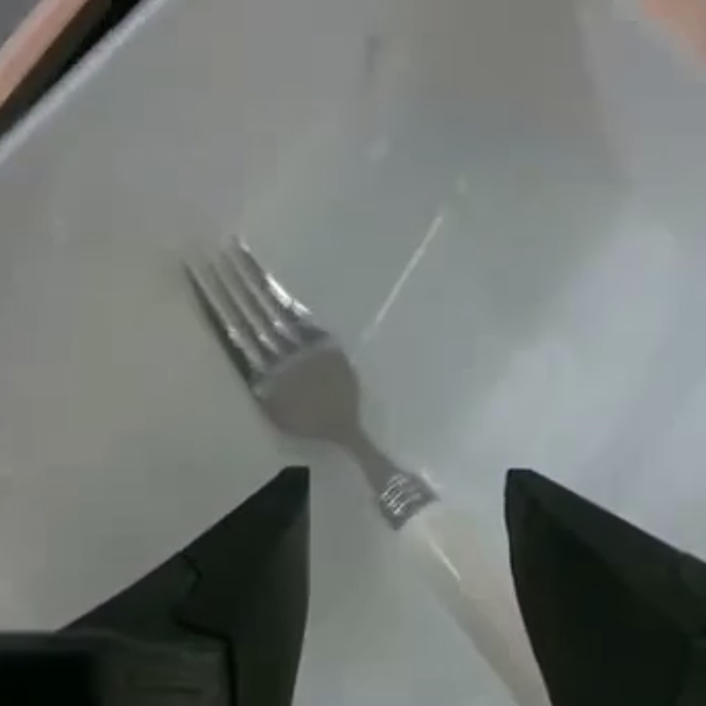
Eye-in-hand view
The Euclidean distance from the gripper fingertips to the white-handled fork at (x=311, y=410) is 6.2 cm.
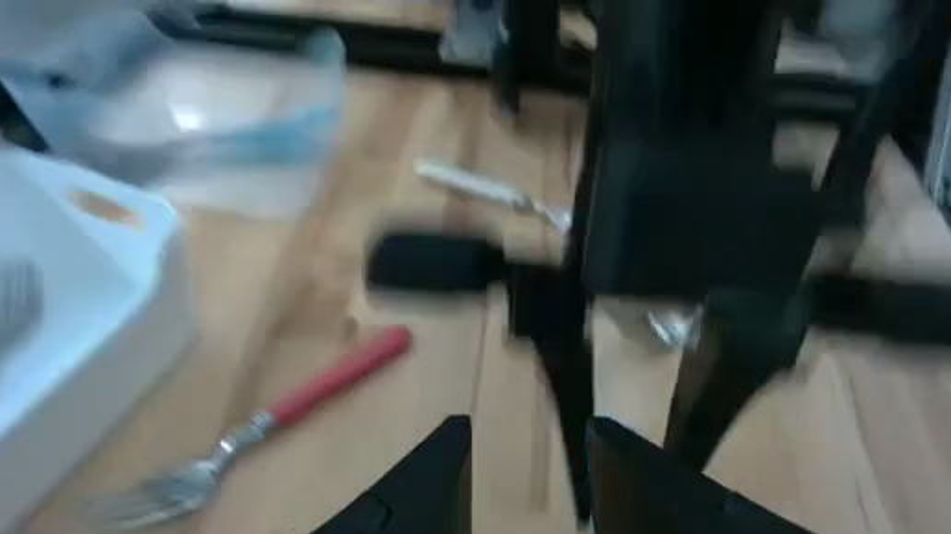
The Euclidean distance from the gripper fingertips to the red-handled fork at (x=260, y=433) is 23.8 cm.
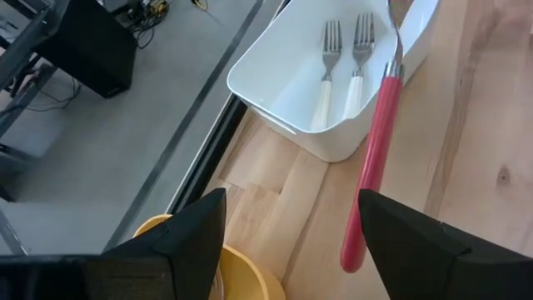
The Euclidean distance from the gripper fingertips to the red-handled fork at (x=373, y=175) is 4.8 cm.
